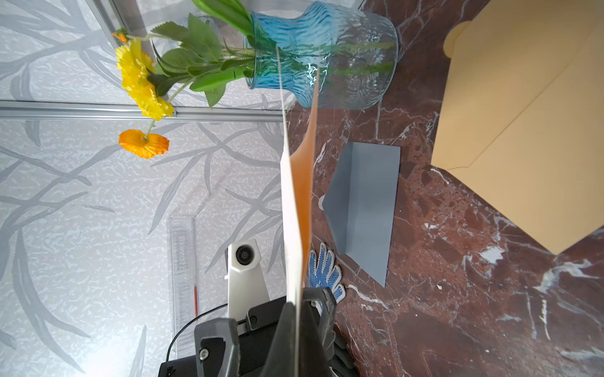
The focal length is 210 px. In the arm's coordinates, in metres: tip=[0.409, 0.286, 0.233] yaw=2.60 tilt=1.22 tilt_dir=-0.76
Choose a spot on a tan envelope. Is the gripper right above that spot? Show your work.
Tan envelope: at (522, 130)
Where the gripper would land: (560, 233)
Offset right in the picture ~ -0.038 m
Offset up in the picture ~ 0.074 m
Picture right, in the arm's axes = (cos(yaw), sin(yaw)) = (cos(2.60), sin(2.60)) = (-0.857, 0.516)
Picture up, in the arm's axes = (-sin(yaw), cos(yaw)) = (-0.516, -0.857)
Move = offset right * picture right + offset up * picture up = -0.038 * (-0.857, 0.516) + 0.074 * (-0.516, -0.857) = (-0.006, -0.083) m
New position = tip + move = (0.409, 0.286) + (-0.006, -0.083) = (0.403, 0.203) m
Length of the move = sqrt((-0.006)**2 + (-0.083)**2) = 0.083 m
Lined up (within 0.02 m)? 0.083 >= 0.02, so no
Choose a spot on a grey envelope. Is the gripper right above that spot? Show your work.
Grey envelope: at (362, 209)
Where the gripper would land: (560, 233)
Offset right in the picture ~ -0.232 m
Offset up in the picture ~ -0.058 m, ignoring height (the point only appears above the landing spot because of the viewpoint)
Picture right, in the arm's axes = (cos(yaw), sin(yaw)) = (cos(2.60), sin(2.60)) = (-0.857, 0.516)
Picture up, in the arm's axes = (-sin(yaw), cos(yaw)) = (-0.516, -0.857)
Move = offset right * picture right + offset up * picture up = -0.232 * (-0.857, 0.516) + (-0.058) * (-0.516, -0.857) = (0.229, -0.070) m
New position = tip + move = (0.409, 0.286) + (0.229, -0.070) = (0.638, 0.216) m
Length of the move = sqrt(0.229**2 + (-0.070)**2) = 0.239 m
Lined up (within 0.02 m)? 0.239 >= 0.02, so no
